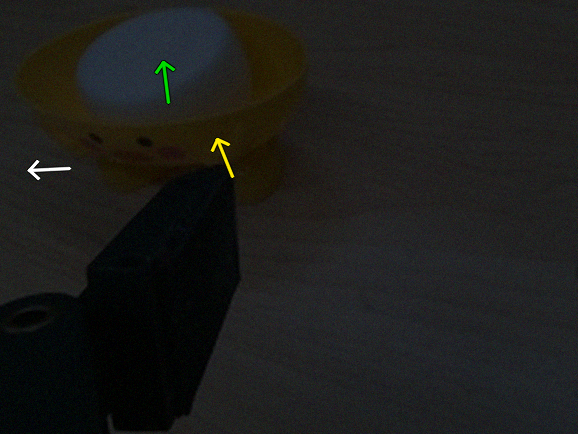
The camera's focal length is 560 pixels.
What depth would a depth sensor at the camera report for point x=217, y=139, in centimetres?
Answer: 20.8
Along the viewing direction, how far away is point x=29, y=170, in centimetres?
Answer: 29.3
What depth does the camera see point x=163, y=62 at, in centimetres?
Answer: 21.5
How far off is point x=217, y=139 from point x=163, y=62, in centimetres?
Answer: 3.7
